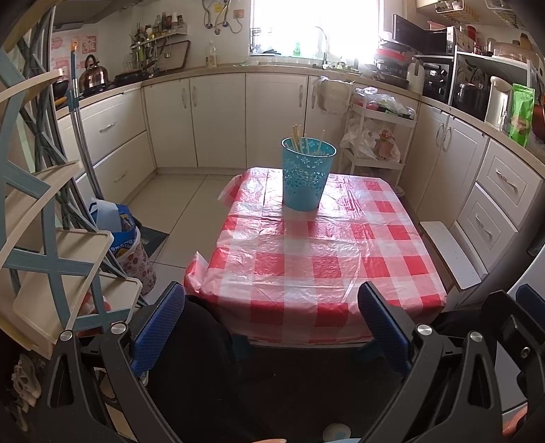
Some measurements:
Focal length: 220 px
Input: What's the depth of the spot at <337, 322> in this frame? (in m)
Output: Roughly 0.340 meters.
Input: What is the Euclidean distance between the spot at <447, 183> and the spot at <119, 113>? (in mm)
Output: Roughly 1948 millimeters.
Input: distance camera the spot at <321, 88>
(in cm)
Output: Roughly 104.2 centimeters.
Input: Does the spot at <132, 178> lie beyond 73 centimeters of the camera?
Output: Yes.
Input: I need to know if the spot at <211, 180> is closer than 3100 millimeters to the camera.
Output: Yes.
